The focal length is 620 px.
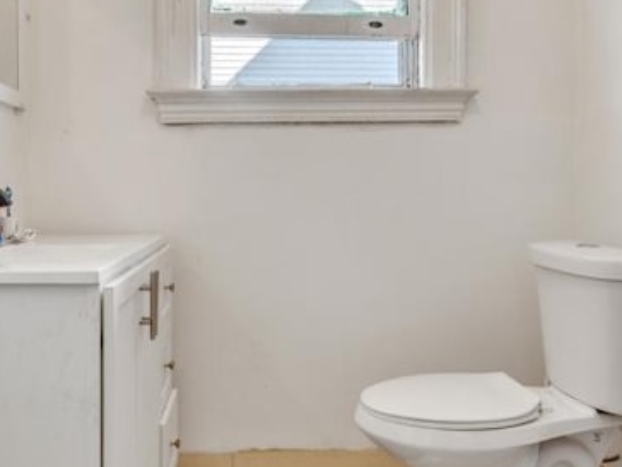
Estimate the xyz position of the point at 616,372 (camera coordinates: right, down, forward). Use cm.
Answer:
(71, 33, 153)

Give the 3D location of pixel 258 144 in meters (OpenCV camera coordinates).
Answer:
(-0.17, -0.29, 2.00)

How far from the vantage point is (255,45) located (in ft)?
6.74

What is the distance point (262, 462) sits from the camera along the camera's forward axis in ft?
6.56

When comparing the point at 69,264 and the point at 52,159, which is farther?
the point at 52,159

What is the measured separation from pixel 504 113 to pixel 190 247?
112 centimetres

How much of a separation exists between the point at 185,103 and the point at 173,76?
0.33ft

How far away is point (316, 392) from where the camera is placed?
2.03m

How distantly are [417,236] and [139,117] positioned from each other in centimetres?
99

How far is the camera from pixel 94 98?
194 cm

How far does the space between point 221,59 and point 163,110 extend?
270mm

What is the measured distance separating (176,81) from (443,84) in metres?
0.86

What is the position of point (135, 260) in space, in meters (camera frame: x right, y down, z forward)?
(-0.38, 0.06, 1.31)

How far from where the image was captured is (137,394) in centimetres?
127

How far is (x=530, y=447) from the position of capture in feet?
5.09

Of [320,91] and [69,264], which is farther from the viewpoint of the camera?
[320,91]

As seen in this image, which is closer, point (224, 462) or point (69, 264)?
point (69, 264)

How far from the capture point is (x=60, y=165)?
6.34ft

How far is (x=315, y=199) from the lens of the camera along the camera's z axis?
2.03m

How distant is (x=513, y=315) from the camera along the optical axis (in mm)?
2102

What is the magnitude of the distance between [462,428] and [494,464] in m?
0.13
